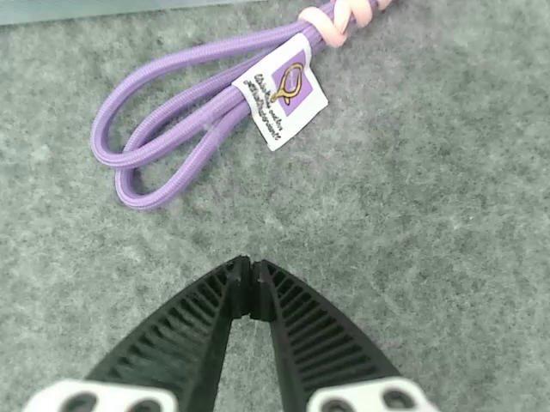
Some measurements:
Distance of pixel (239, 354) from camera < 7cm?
No.
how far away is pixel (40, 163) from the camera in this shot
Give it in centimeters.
13.4cm.
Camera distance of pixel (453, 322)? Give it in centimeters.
13.7cm.
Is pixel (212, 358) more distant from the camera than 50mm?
Yes.
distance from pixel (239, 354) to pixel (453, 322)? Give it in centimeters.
7.5cm.
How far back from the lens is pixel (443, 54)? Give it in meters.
0.148m.
